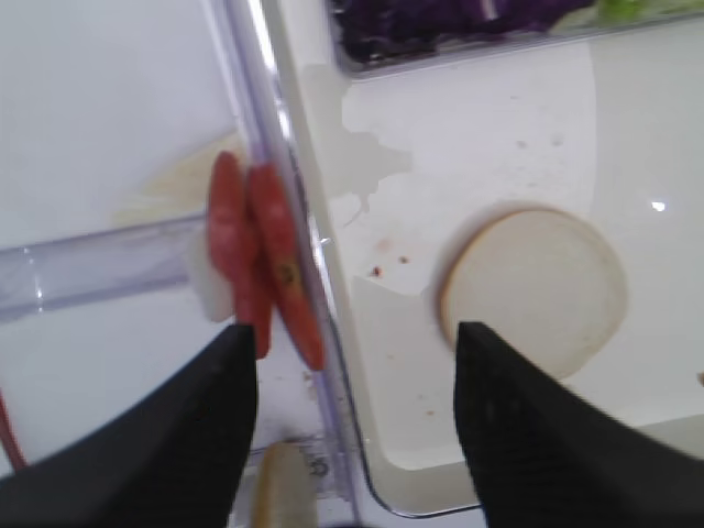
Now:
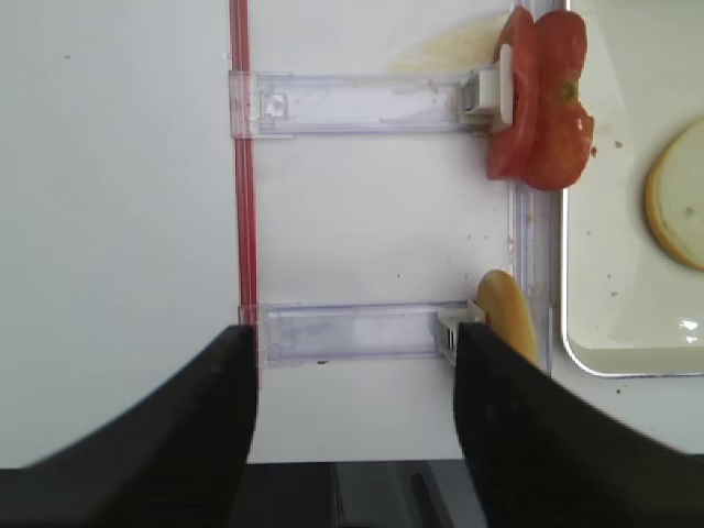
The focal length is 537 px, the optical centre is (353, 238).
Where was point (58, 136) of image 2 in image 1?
out of view
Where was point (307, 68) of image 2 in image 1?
[4, 238]
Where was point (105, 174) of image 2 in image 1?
out of view
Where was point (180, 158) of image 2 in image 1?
out of view
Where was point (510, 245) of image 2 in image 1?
[308, 382]
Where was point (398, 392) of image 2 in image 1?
out of view
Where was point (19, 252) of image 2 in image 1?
out of view
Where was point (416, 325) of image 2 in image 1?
hidden
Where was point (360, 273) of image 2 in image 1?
hidden
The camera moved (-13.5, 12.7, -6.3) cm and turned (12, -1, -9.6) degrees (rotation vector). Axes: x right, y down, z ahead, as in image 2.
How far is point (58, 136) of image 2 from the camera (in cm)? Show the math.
In image 1: out of view, so can't triangulate
Estimated depth ~ 32.0 cm
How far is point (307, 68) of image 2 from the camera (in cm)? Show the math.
In image 1: (4, 238)
Lens distortion: small
With the camera's turn undone = (4, 238) rotated by (-12, 1, 9.6) degrees = (9, 293)
Disparity in x = 9 - 307 = -298 px
Pixels from centre = 9 - 353 = -344 px
Depth = (focal length * move right - pixels from centre * move ahead) / disparity = (537 * (-13.5) - (-344) * (-6.3)) / (-298) = (-7249.5 - 2167.2) / (-298) = -9416.7 / (-298) = 31.6 cm
